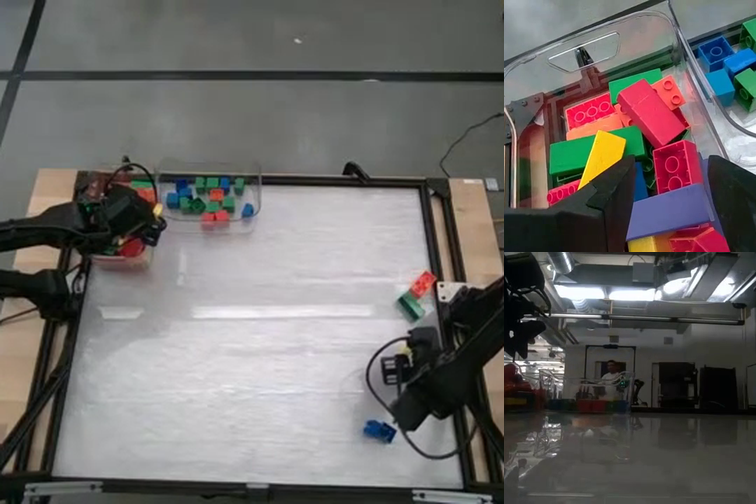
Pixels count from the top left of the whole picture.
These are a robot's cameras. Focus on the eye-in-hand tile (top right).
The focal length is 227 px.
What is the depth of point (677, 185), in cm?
17.4
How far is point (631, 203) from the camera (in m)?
0.098
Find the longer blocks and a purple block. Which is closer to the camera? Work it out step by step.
Longer blocks: pixel (649, 111), depth ≈ 20.2 cm
Purple block: pixel (668, 209), depth ≈ 15.0 cm
Depths: 15.0 < 20.2
Closer: purple block
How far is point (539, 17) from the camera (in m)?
1.940
